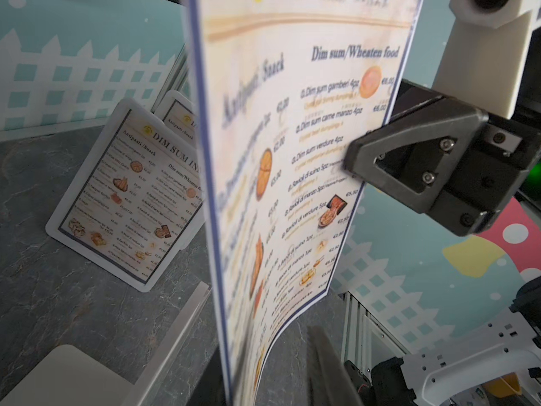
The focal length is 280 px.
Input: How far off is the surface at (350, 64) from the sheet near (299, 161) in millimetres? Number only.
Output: 42
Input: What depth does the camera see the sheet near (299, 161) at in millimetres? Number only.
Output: 119
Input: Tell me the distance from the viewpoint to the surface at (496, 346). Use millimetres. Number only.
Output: 415
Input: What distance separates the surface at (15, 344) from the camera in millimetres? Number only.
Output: 318
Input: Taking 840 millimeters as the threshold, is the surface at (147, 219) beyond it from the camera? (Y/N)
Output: N
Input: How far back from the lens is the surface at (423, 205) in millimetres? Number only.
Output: 184
